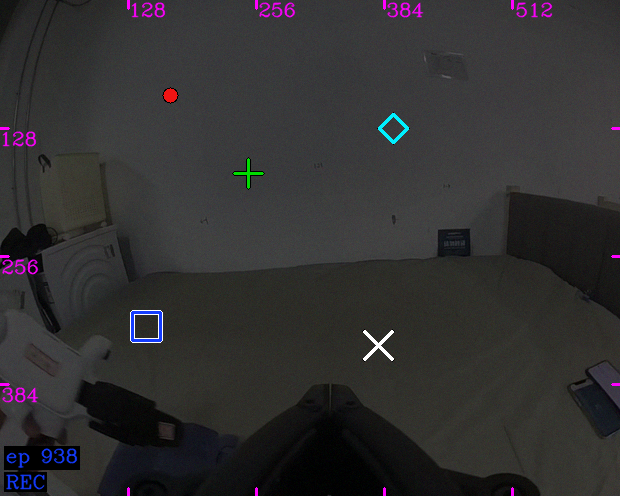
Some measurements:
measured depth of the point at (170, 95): 47.7 inches
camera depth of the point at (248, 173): 49.5 inches
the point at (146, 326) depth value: 29.0 inches
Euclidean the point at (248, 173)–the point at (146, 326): 33.2 inches
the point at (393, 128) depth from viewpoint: 43.7 inches
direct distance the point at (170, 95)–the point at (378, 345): 63.3 inches
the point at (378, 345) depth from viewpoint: 21.4 inches
